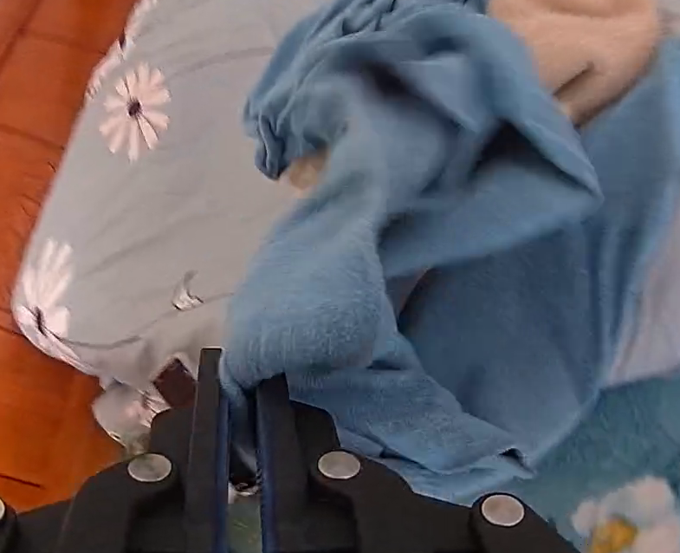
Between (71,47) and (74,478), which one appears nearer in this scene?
(74,478)

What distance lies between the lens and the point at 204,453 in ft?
0.270

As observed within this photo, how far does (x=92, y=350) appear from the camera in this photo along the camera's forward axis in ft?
2.193

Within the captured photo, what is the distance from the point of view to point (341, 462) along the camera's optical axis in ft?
0.265

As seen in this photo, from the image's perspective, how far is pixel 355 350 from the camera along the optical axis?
107 mm

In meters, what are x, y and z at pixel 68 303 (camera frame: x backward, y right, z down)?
(-0.709, -0.397, 0.047)

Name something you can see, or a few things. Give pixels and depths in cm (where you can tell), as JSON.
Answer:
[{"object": "blue garment", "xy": [417, 185]}, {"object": "beige fleece garment", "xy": [577, 21], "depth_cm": 28.2}]

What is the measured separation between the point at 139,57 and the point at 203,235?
40.4 centimetres

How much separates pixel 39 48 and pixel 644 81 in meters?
1.188

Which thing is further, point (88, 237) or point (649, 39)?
point (88, 237)

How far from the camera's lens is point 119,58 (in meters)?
0.880

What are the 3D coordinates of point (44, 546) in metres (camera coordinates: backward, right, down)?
(-0.060, -0.039, 0.040)

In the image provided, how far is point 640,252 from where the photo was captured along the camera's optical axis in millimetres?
236

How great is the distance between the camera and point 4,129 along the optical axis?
901mm

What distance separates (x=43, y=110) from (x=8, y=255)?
0.330m

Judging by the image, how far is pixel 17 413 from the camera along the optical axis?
0.818 m

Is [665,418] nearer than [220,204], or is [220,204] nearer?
[665,418]

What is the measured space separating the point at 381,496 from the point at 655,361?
238 millimetres
